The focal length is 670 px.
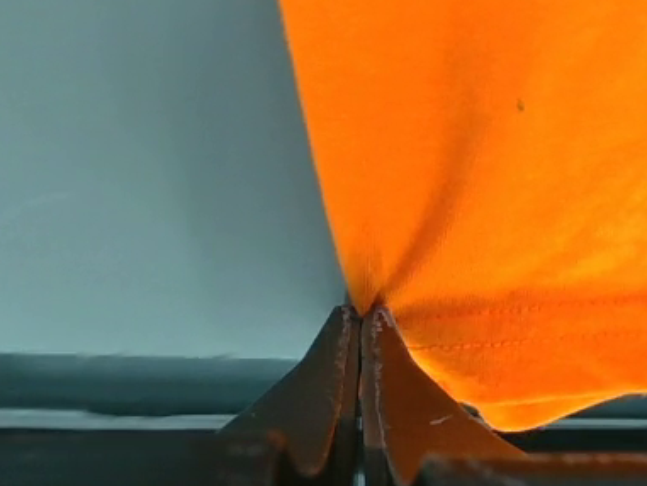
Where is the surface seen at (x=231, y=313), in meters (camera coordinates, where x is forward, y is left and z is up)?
(0.155, 0.021, -0.016)

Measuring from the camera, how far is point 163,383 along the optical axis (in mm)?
169

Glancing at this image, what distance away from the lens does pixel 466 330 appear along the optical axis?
14.8cm

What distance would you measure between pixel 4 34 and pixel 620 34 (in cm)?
11.0

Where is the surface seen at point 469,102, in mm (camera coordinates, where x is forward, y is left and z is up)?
(122, -27, 26)

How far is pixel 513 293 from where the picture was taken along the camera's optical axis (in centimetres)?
14.4

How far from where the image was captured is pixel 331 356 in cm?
11.2

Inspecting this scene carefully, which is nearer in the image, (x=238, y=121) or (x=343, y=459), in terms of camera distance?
(x=343, y=459)

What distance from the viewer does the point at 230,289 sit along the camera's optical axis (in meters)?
0.151

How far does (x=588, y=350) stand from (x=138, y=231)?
4.08 inches

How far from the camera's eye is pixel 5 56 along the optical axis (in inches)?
4.82

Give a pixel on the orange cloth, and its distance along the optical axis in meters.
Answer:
(586, 118), 0.124 meters

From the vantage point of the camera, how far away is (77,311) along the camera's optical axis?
0.155 meters

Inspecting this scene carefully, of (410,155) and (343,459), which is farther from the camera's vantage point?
(410,155)

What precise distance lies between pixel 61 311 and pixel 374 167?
81 millimetres

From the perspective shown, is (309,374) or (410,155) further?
(410,155)

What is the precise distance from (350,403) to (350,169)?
0.176ft

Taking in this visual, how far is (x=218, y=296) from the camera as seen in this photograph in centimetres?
15.2
